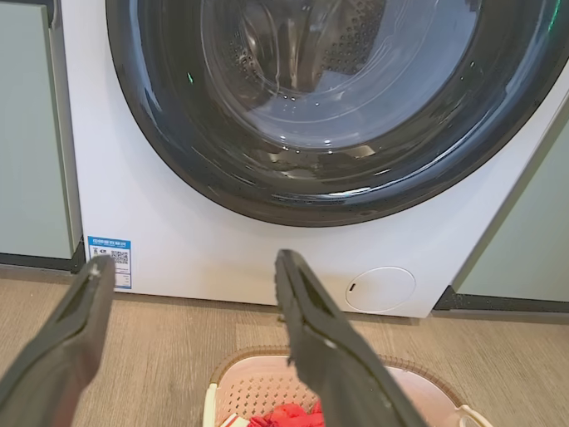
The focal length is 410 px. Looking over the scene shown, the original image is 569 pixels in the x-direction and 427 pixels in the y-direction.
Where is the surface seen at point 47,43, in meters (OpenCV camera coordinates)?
(-0.266, -0.195, 0.421)

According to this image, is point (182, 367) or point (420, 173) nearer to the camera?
point (420, 173)

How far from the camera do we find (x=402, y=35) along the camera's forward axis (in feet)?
1.627

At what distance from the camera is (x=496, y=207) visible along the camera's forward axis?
2.135 feet

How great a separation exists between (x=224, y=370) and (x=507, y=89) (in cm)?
44.8

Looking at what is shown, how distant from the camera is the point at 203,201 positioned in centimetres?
57.0

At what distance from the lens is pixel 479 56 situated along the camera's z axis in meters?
0.489

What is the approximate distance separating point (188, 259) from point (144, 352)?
0.164m

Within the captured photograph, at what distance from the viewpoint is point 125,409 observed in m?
0.538

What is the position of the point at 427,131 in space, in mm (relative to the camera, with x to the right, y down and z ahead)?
(168, -98, 528)

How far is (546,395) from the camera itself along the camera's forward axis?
0.751 meters

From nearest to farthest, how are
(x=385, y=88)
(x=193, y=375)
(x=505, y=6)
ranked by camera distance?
(x=505, y=6) < (x=385, y=88) < (x=193, y=375)

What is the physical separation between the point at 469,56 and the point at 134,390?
604 mm

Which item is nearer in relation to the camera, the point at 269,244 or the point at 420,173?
the point at 420,173

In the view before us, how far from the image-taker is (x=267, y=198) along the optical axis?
543mm

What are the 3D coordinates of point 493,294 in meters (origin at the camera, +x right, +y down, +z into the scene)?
(0.363, 0.143, 0.792)

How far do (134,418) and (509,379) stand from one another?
624 mm

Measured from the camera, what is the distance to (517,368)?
789 mm

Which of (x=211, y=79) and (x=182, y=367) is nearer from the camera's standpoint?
(x=211, y=79)

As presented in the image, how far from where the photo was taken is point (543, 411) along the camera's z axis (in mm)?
723

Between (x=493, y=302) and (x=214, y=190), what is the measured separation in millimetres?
575

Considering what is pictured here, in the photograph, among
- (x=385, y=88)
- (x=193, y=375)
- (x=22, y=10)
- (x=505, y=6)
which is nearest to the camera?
(x=22, y=10)

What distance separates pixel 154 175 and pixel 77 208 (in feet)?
0.479
